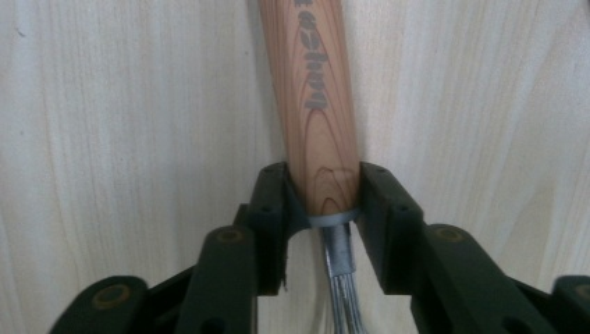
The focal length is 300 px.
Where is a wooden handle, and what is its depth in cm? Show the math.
Pixel: (302, 22)
Edges: (280, 109), (350, 98)
Size in pixels = sqrt((350 - 280)^2 + (109 - 98)^2) = 71 px
Physical size ≈ 1.9 cm
Distance = focal length * physical size / size in pixels = 300 * 1.9 / 71 = 8.0 cm
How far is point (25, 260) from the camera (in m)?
0.119
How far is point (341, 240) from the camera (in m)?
0.087
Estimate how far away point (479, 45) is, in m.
0.104
